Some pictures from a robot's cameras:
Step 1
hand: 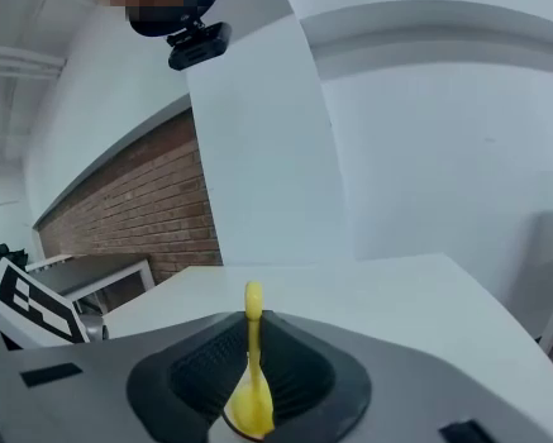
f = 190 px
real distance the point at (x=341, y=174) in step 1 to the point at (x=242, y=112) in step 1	0.312 metres
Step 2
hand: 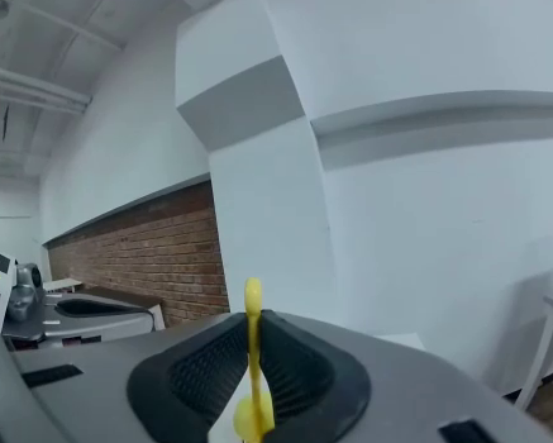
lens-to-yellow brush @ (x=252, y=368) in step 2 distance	0.100 metres
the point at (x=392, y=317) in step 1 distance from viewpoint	0.261 metres
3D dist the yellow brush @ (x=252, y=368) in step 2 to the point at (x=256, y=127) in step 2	0.635 metres
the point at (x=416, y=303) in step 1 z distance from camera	0.272 metres
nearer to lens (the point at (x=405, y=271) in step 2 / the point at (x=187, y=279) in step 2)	the point at (x=405, y=271) in step 2
